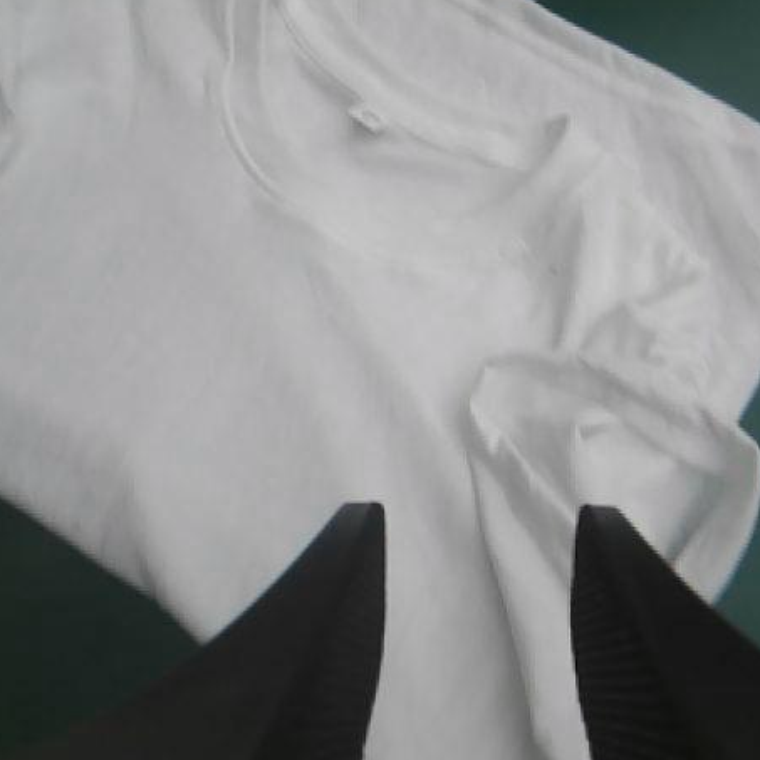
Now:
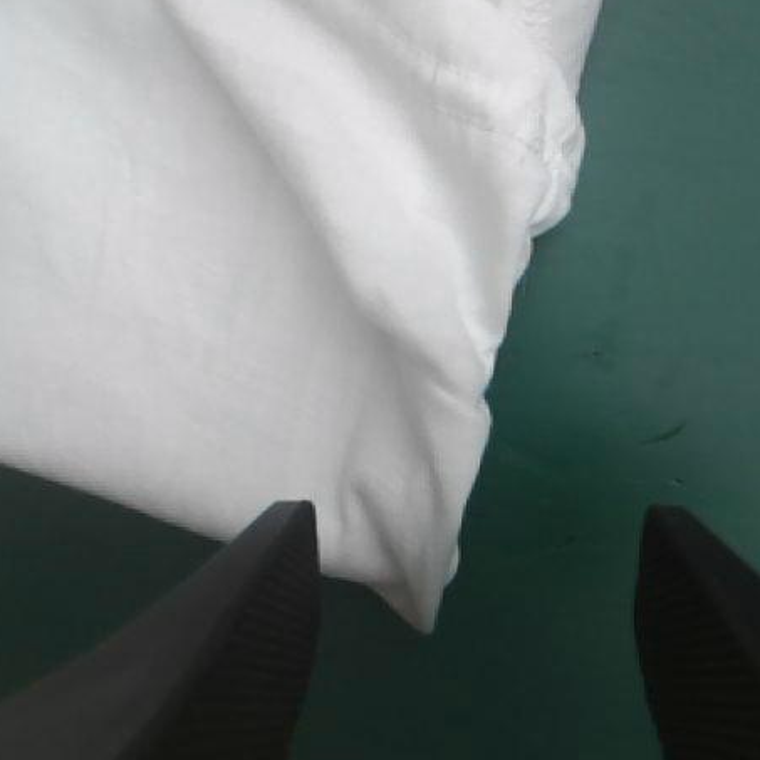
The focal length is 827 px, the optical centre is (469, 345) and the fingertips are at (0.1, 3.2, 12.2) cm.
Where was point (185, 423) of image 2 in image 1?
[403, 730]
